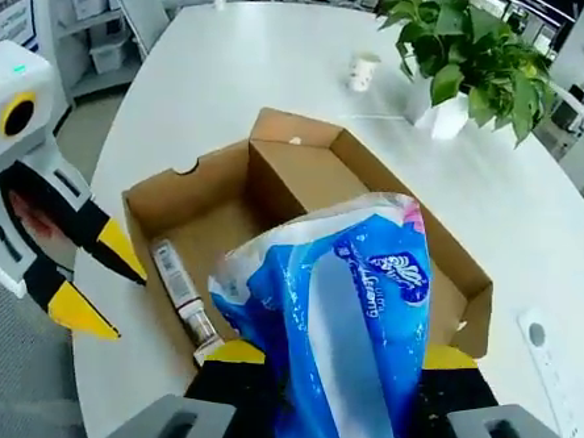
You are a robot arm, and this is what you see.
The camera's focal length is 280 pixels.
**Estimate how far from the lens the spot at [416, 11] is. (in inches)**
14.2 in

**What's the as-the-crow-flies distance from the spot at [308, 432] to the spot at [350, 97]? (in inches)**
23.6 in

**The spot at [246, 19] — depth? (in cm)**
87.1 cm

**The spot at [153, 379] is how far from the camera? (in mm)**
223 mm

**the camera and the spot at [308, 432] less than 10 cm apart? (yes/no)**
Yes

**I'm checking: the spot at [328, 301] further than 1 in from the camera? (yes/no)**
Yes

